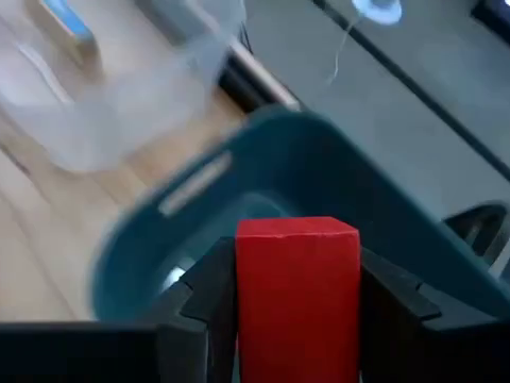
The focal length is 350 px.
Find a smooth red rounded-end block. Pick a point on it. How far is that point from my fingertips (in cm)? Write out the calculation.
Where the fingertips would meet: at (295, 254), depth ≈ 10.9 cm
Smooth red rounded-end block: at (298, 253), depth ≈ 7.9 cm
Ahead = object depth - fingertip depth = 7.9 - 10.9 = -3.0 cm
Right of the fingertips ≈ -0.2 cm
Down from the fingertips ≈ -0.5 cm
Straight-line distance = √(ahead² + right² + down²) = √((-3.0)² + (-0.2)² + (-0.5)²) = 3.0 cm
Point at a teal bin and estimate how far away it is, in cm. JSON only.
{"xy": [288, 170], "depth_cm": 22.3}
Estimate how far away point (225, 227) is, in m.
0.23
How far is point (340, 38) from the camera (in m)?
1.63
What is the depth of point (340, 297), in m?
0.08
